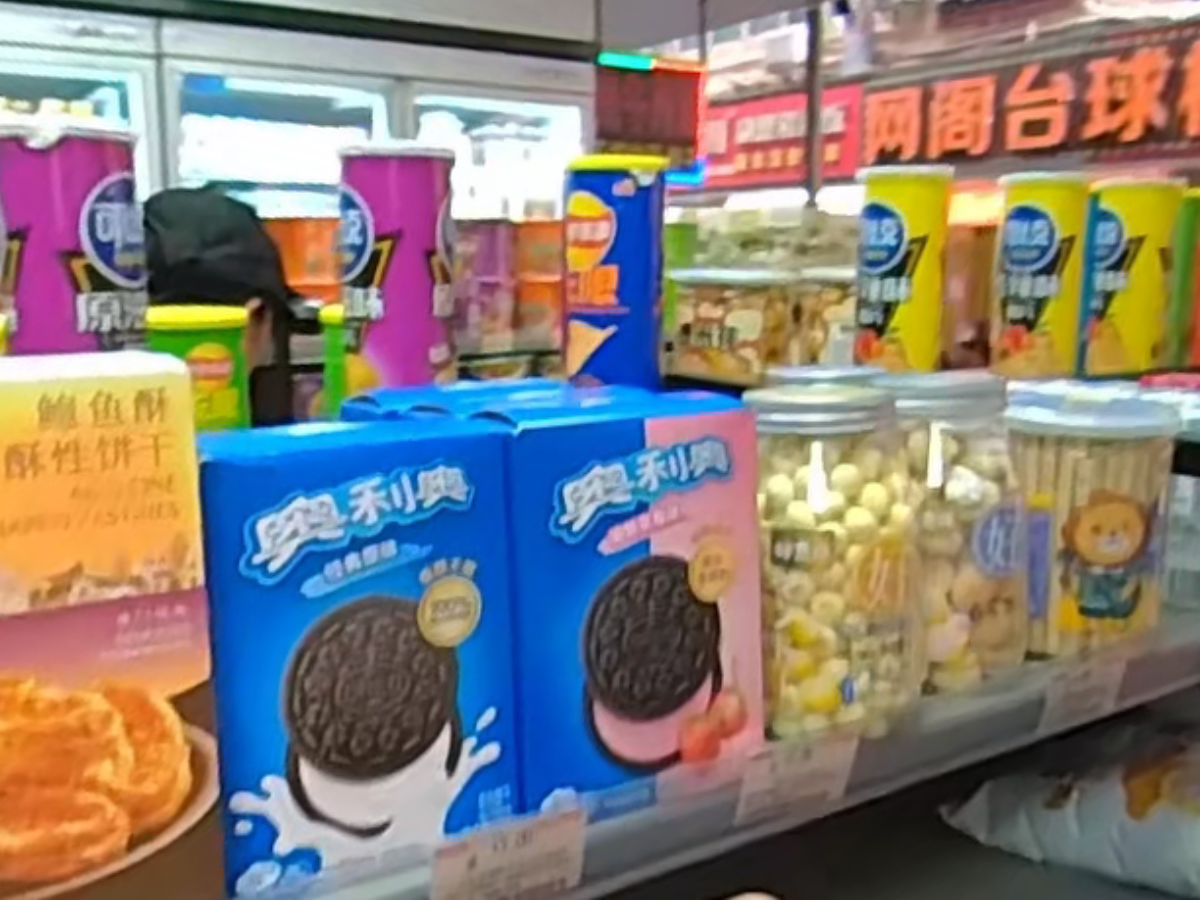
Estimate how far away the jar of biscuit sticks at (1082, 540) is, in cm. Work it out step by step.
Edges: (1086, 390), (1084, 652)
True span ~ 12.3 cm
Span in the image = sqrt((1086 - 1084)**2 + (652 - 390)**2) = 262 px
Focal length ~ 1180 px
Distance = focal length * true span / span in the image = 1180 * 12.3 / 262 = 55.4 cm
